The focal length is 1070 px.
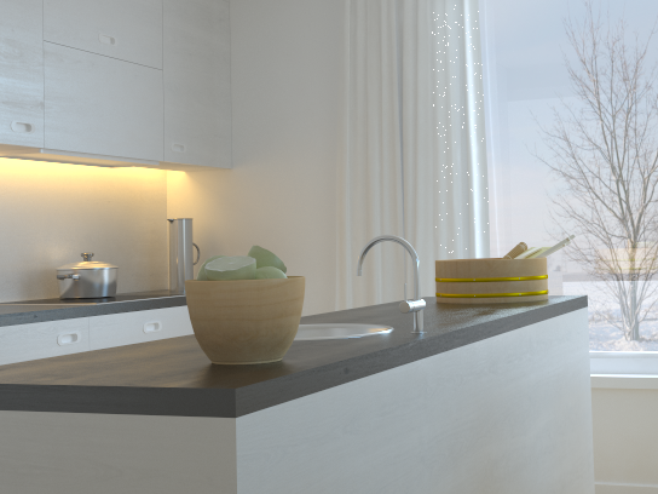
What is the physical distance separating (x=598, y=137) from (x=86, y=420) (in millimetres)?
3592

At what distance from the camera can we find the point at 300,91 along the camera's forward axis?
5295 millimetres

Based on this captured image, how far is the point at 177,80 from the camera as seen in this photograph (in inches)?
198

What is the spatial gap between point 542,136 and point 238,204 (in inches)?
62.1

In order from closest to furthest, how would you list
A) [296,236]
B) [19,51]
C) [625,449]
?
[19,51]
[625,449]
[296,236]

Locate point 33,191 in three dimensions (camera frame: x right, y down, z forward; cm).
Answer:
(-126, -24, 472)

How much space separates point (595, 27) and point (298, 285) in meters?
3.36

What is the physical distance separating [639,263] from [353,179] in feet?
4.56

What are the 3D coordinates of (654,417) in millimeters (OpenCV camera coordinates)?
(1409, 737, 4580)

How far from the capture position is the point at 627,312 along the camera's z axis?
4.72m

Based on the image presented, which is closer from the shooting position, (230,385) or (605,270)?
(230,385)

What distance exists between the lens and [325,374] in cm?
177

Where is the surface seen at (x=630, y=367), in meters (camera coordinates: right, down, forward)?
(1.33, 0.53, 4.68)

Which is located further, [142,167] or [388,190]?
[142,167]

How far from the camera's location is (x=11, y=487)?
1.67 meters

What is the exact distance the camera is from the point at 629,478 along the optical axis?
463 cm

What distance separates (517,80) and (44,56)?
6.88 feet

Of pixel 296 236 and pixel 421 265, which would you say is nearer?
pixel 421 265

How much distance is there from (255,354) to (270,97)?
3681 mm

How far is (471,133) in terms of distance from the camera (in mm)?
4847

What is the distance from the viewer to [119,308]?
4273mm

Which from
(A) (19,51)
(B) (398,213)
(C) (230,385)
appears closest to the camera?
(C) (230,385)

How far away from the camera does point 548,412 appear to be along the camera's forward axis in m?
3.12
